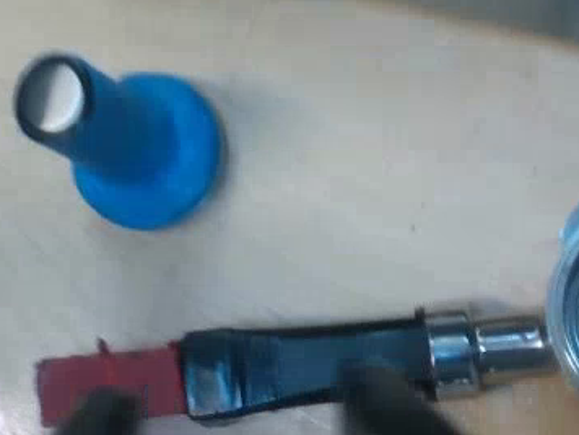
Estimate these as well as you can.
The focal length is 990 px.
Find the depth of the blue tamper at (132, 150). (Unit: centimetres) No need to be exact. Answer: 28cm
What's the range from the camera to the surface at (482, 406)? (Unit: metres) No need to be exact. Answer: 0.28m
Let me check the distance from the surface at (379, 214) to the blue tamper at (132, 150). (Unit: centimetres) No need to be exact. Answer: 8cm
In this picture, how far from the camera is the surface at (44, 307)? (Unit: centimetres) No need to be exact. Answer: 32cm
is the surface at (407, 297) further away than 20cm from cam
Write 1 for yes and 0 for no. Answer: 1
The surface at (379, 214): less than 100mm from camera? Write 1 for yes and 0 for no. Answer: 0
